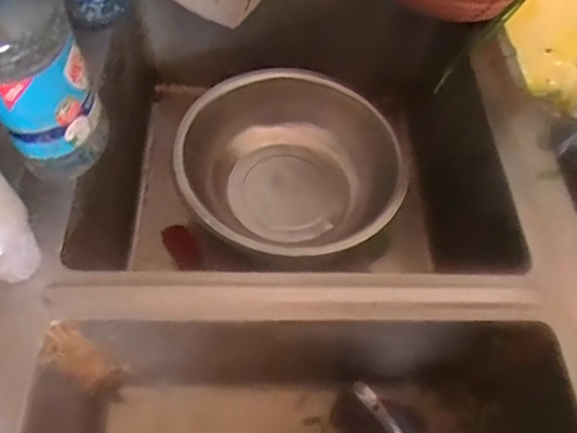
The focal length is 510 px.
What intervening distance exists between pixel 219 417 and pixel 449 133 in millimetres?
499

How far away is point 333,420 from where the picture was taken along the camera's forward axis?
668mm

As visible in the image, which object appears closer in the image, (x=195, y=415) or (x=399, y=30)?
(x=195, y=415)

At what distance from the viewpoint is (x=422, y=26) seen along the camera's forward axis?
760 millimetres

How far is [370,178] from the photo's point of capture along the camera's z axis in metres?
0.819

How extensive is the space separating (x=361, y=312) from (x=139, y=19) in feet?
1.949

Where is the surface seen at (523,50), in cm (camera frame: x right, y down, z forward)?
(48.9, -34.6, 106.3)

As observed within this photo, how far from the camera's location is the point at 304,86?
0.826 meters

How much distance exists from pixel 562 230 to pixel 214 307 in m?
0.401

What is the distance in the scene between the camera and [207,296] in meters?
0.499

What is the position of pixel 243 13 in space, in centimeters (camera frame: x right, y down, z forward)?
(-7.1, -31.7, 79.9)

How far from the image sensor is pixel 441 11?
2.435 ft

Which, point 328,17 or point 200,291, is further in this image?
point 328,17

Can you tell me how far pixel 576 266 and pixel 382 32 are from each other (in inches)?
17.53

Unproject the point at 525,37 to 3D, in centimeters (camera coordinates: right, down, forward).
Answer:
(47.7, -36.0, 102.6)

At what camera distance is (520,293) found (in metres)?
0.538

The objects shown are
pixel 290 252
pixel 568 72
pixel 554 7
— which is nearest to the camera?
pixel 290 252

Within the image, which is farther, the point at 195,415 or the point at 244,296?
the point at 195,415

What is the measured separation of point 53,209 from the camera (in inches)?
21.08

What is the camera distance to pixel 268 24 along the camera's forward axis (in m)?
0.867

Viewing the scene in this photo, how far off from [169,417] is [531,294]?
465 millimetres

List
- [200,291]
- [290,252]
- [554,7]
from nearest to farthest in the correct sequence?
1. [200,291]
2. [290,252]
3. [554,7]

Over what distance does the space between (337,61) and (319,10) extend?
0.100 meters
